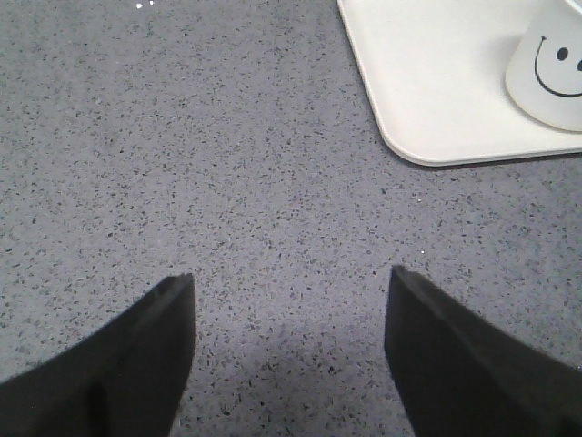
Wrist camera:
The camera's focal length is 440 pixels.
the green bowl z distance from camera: no green bowl in this image
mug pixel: (x=551, y=77)
